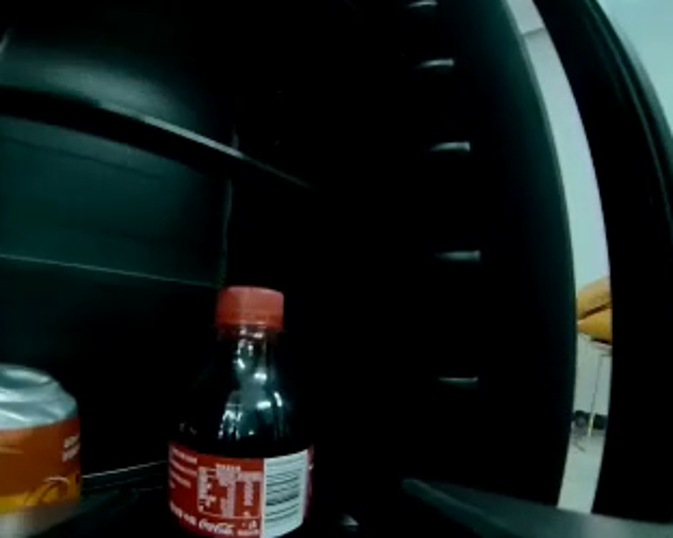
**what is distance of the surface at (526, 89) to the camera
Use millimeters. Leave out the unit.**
183

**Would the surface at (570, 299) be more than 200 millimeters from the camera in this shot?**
No

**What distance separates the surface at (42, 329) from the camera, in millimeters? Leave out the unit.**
192

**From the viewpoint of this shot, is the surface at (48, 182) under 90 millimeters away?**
No

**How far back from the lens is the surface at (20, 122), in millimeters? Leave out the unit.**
199

